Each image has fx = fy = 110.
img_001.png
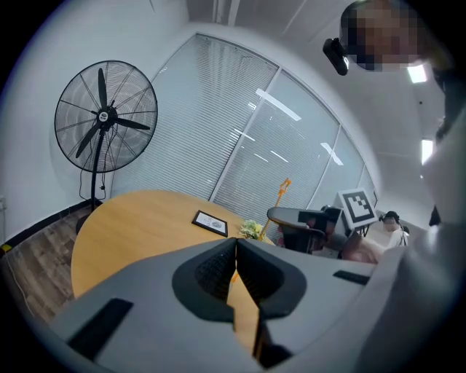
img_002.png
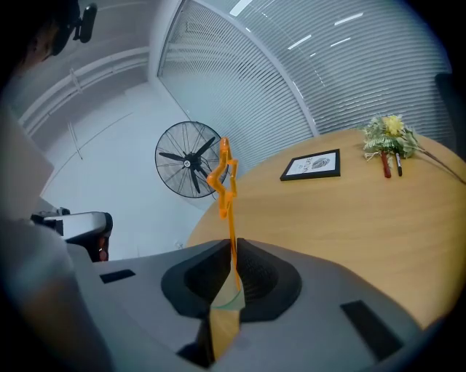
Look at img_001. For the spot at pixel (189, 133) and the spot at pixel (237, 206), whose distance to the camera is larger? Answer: The spot at pixel (237, 206).
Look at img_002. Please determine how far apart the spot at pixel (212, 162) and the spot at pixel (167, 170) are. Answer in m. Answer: Around 0.488 m.
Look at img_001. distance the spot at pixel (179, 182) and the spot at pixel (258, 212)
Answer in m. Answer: Around 0.833 m.
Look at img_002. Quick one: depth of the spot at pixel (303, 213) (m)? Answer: Around 0.232 m.
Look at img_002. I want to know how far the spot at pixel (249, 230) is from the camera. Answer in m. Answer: Around 0.295 m.
